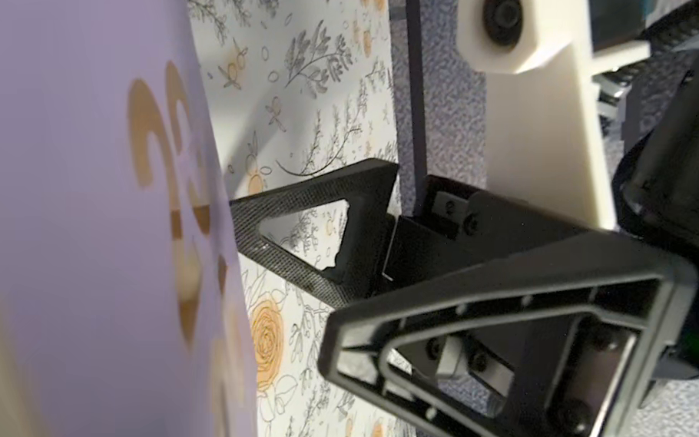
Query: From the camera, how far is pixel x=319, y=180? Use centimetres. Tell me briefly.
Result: Approximately 20.8 cm.
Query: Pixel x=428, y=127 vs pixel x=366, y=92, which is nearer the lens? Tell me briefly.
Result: Pixel x=366, y=92, I think.
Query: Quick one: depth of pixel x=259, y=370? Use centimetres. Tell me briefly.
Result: I'd estimate 22.2 cm.
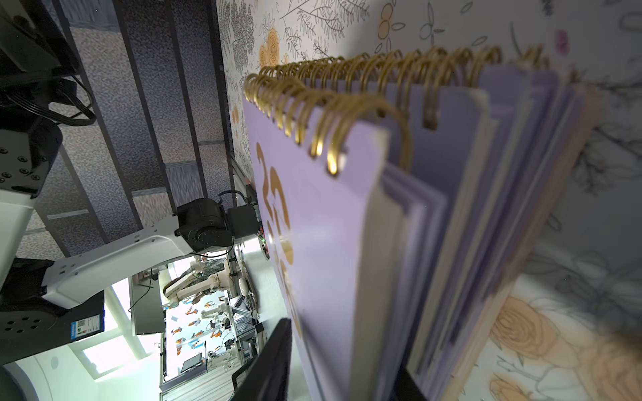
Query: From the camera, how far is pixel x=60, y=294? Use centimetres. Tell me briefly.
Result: Approximately 34.0 cm.
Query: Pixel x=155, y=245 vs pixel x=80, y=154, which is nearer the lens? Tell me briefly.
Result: Pixel x=155, y=245, I think.
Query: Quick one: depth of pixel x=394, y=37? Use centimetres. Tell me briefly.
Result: I'd estimate 13.2 cm.
